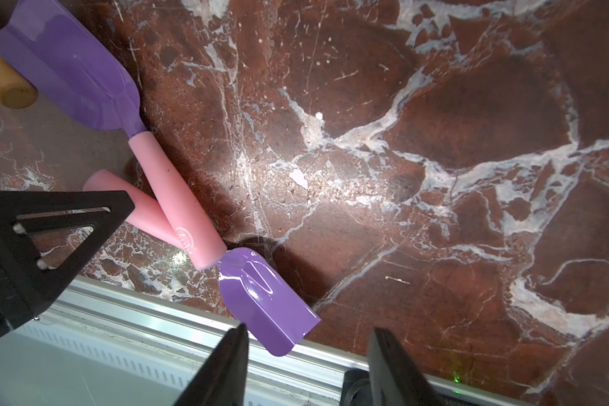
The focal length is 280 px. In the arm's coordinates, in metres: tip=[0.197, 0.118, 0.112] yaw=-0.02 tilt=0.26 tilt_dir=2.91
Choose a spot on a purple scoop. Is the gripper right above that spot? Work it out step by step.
Purple scoop: pixel (45, 44)
Spot straight below the gripper: (349, 194)
Gap right in the image ≈ -0.205 m
Gap up in the image ≈ 0.087 m
Image right, in the arm's axes = (cos(yaw), sin(yaw)) = (cos(-0.02), sin(-0.02)) = (1.000, -0.020)
Image up, in the arm's axes = (-sin(yaw), cos(yaw)) = (0.020, 1.000)
Move = gap right * image right + gap up * image up = -0.205 * (1.000, -0.020) + 0.087 * (0.020, 1.000) = (-0.203, 0.091) m
Goal = tip + move = (0.197, 0.118) + (-0.203, 0.091) = (-0.006, 0.209) m
Distance to move = sqrt((-0.203)^2 + 0.091^2) = 0.222 m
Lined up (within 0.02 m)? 0.222 >= 0.02, so no
